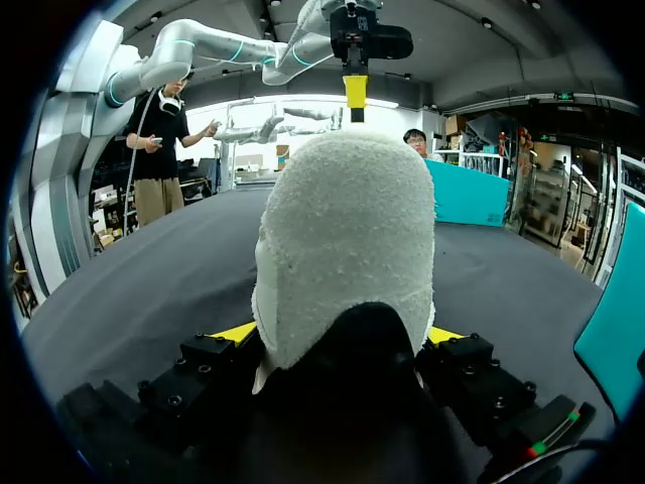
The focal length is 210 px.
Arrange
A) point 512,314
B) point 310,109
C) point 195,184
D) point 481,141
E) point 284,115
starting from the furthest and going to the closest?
point 481,141 > point 195,184 > point 310,109 > point 284,115 > point 512,314

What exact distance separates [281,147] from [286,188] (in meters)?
4.42

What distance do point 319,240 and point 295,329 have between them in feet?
0.10

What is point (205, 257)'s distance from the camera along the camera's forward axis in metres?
0.23

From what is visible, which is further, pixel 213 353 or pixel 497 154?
pixel 497 154

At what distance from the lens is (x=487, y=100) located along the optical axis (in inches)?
102.07

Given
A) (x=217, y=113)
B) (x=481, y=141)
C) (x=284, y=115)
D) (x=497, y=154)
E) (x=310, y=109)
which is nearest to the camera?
(x=284, y=115)

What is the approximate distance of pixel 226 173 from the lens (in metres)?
1.90

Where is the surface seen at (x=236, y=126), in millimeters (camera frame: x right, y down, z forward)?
(-967, -1153, 1601)

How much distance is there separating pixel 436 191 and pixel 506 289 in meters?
0.29

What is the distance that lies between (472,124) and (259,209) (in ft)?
12.37

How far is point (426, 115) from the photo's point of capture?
409.6cm

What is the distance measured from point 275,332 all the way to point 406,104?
218.03 inches

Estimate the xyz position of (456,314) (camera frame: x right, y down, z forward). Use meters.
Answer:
(0.102, 0.057, 0.157)

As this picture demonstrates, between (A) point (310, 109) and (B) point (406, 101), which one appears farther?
(B) point (406, 101)

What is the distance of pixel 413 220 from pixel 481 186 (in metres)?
0.51

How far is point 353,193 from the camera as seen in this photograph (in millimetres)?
63

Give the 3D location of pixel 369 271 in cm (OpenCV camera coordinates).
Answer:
(1.0, 0.7, 6.6)

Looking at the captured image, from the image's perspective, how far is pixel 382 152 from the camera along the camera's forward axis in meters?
0.06

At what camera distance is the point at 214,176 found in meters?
2.11

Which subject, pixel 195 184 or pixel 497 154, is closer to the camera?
pixel 195 184

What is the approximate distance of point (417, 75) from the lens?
3.51 m

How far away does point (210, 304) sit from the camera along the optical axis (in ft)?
0.50
